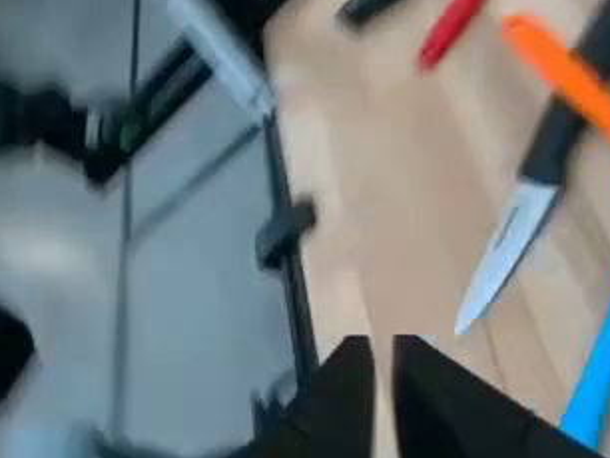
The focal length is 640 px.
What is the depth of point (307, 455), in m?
0.06
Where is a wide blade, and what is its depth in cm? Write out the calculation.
Position in the image: (525, 210)
Opposite edges: (457, 333), (540, 185)
Size in pixels = √((540 - 457)² + (333 - 185)²) = 170 px
True size ≈ 8.5 cm
Depth = focal length × true size / size in pixels = 640 × 8.5 / 170 = 32.0 cm
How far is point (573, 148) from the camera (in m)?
0.31
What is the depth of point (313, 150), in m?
0.47
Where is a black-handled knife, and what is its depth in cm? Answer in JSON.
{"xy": [605, 40], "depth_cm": 30.5}
